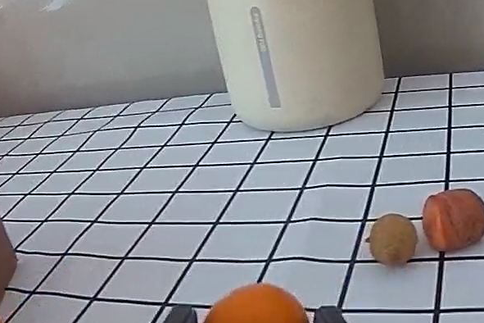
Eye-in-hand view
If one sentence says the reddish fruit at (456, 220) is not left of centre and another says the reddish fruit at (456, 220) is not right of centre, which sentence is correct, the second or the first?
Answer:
the first
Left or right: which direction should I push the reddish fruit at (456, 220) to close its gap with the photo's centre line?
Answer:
left
